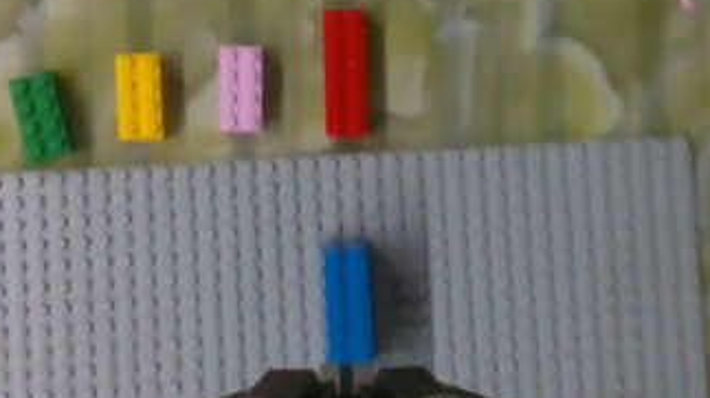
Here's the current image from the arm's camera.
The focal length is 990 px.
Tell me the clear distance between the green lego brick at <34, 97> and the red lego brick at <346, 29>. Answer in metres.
0.094

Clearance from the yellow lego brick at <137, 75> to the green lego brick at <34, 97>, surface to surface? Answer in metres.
0.018

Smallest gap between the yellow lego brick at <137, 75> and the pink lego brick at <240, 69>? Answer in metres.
0.021

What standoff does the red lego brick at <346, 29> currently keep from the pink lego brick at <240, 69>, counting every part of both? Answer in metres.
0.023

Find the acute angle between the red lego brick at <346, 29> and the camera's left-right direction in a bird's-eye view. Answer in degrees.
90

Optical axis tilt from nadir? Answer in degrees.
3

